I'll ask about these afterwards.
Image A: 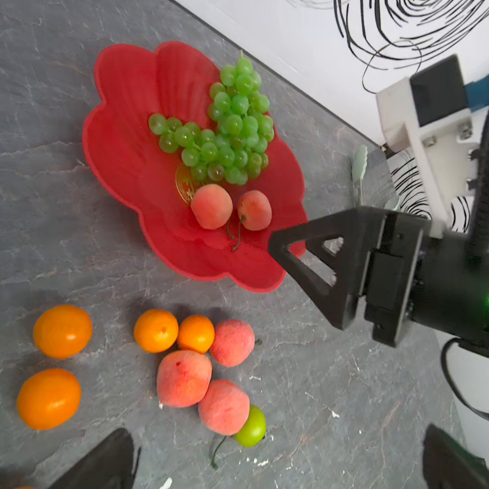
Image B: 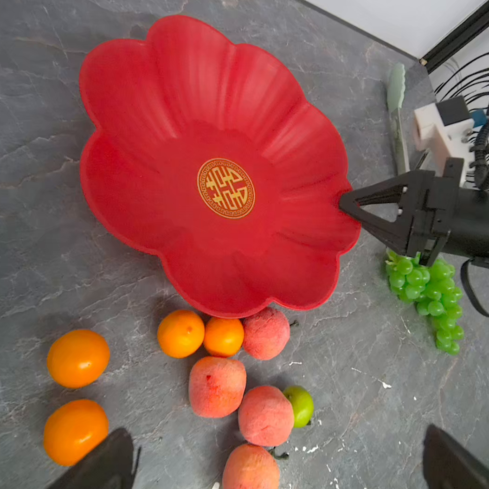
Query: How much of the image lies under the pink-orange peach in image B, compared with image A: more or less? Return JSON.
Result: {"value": "less"}
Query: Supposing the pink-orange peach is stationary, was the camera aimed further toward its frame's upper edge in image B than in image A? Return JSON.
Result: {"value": "yes"}
